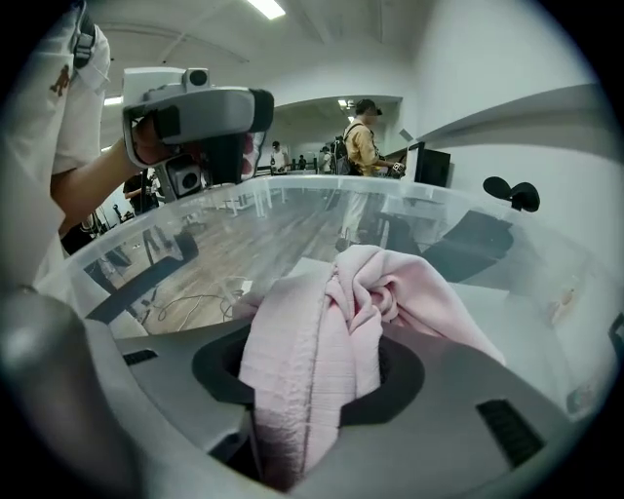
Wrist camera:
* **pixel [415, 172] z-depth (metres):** 0.85
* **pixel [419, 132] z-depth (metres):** 1.38
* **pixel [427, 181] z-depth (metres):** 1.09
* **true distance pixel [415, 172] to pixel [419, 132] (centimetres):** 133
